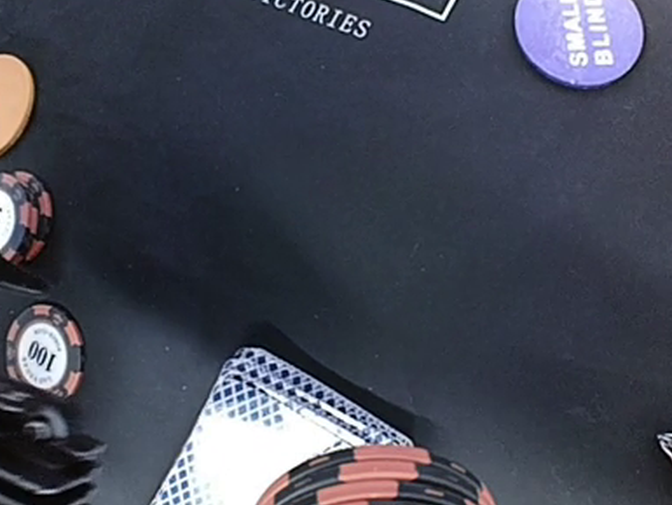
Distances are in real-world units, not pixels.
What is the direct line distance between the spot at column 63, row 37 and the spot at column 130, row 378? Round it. 0.15 metres
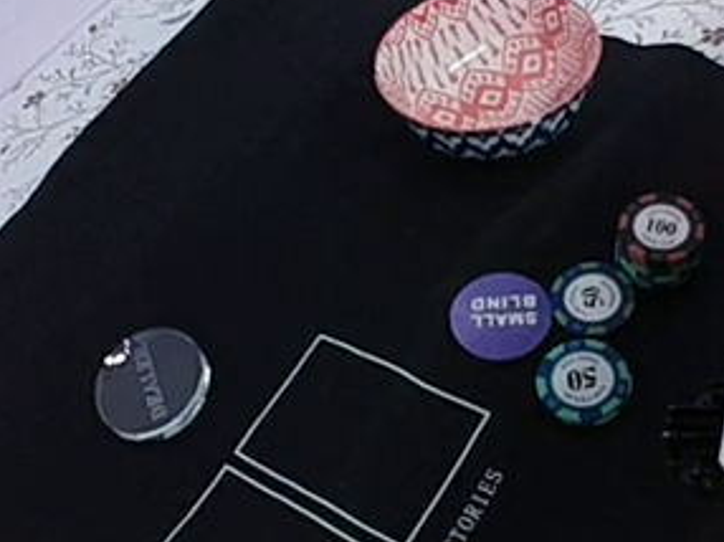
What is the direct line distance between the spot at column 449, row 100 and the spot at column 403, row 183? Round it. 0.06 metres
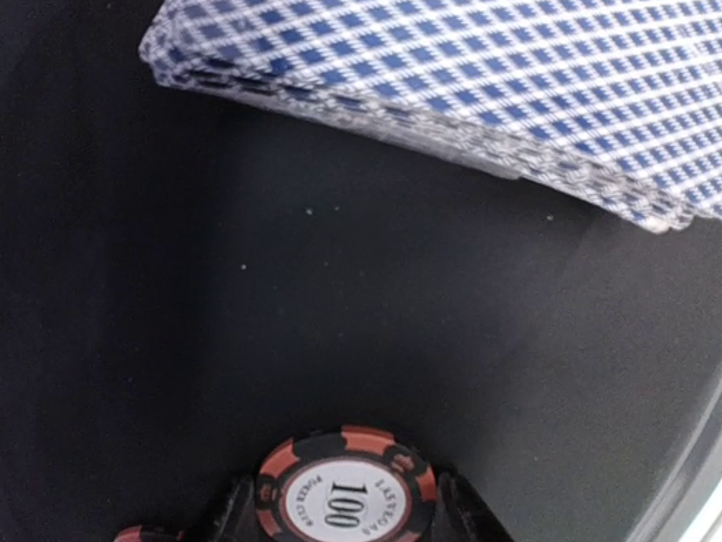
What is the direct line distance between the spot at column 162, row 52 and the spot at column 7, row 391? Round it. 0.09 metres
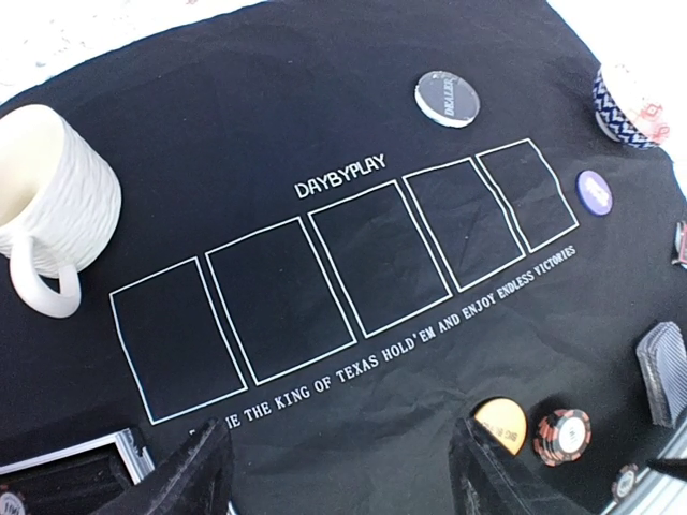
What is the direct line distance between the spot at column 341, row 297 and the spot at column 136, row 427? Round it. 0.17 metres
